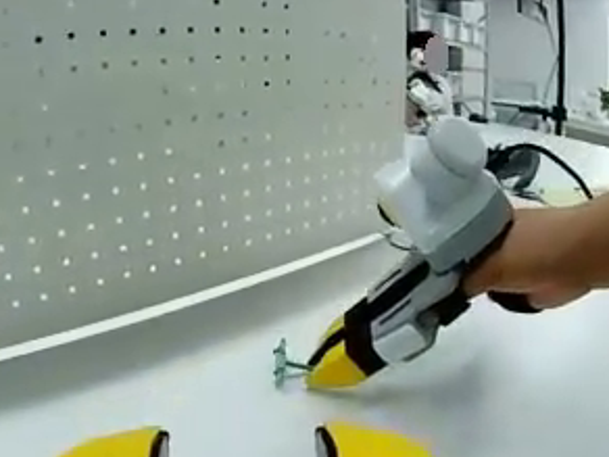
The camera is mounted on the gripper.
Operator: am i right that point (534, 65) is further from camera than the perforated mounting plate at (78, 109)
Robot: yes
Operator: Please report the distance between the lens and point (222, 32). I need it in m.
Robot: 0.354
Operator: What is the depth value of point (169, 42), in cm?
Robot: 32.7
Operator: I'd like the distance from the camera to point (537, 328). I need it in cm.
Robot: 37.9
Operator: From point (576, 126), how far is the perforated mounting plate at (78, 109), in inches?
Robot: 123.5
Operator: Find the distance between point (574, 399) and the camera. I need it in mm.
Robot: 283
